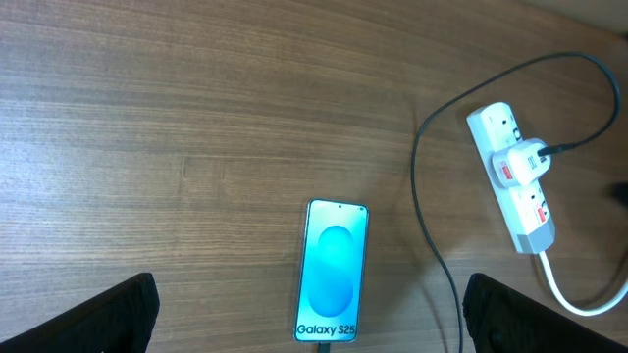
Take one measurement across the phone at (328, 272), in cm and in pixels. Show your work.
Actual size ≈ 6.9 cm
Opposite edges: (301, 269), (363, 276)
Apparent size = √((363 - 301)² + (276 - 269)²) = 62 px
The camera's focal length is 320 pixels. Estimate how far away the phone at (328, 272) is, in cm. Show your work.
Depth = focal length × actual size / apparent size = 320 × 6.9 / 62 = 35.6 cm
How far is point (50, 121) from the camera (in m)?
0.274
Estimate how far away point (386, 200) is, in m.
0.376
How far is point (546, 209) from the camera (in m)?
0.432
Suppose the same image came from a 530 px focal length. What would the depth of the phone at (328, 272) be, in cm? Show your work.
Depth = focal length × actual size / apparent size = 530 × 6.9 / 62 = 59.0 cm
